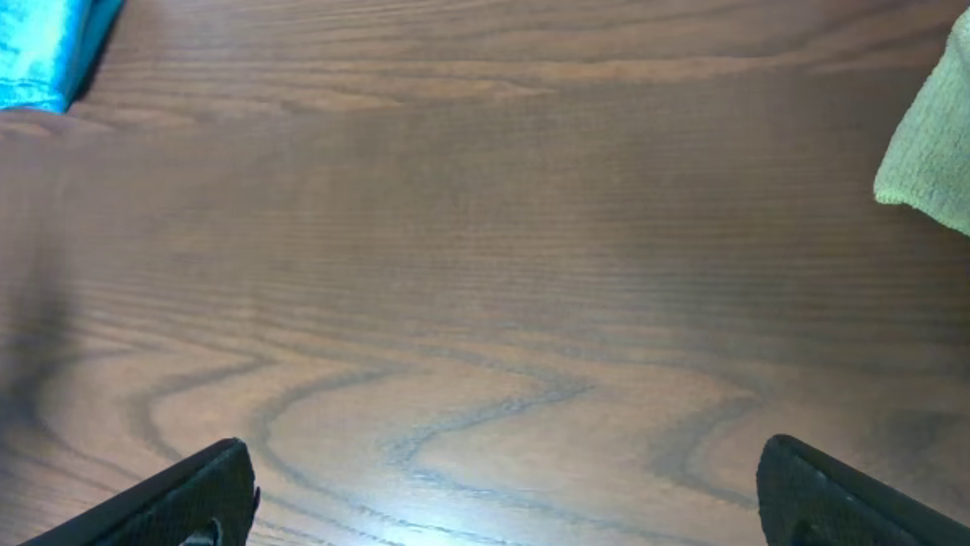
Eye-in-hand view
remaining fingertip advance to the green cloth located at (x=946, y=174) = 16.7 centimetres
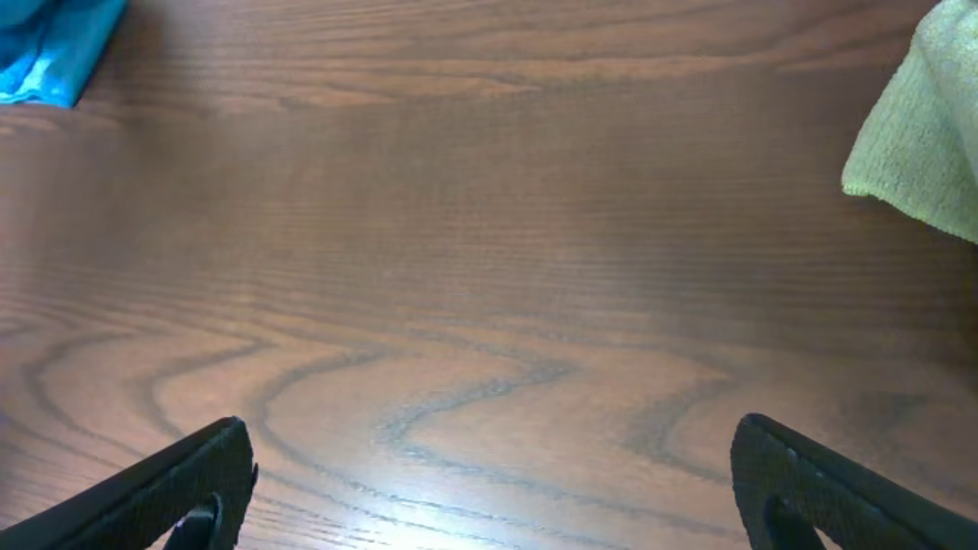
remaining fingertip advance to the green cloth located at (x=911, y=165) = 16.8 centimetres
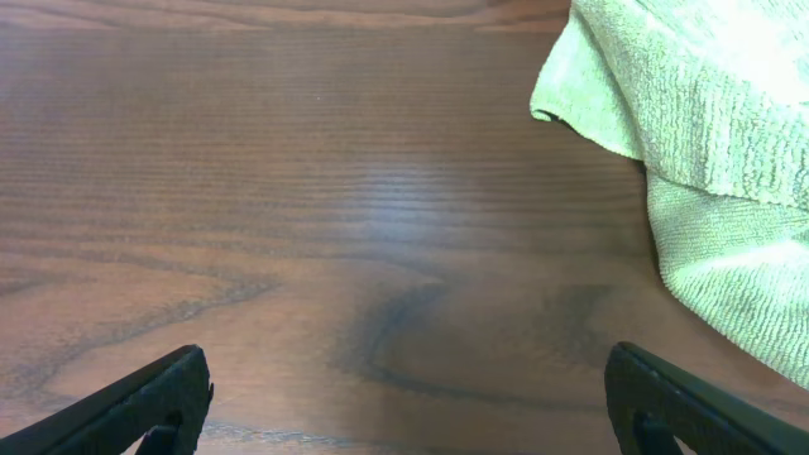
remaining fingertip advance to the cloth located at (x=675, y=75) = 11.3 centimetres
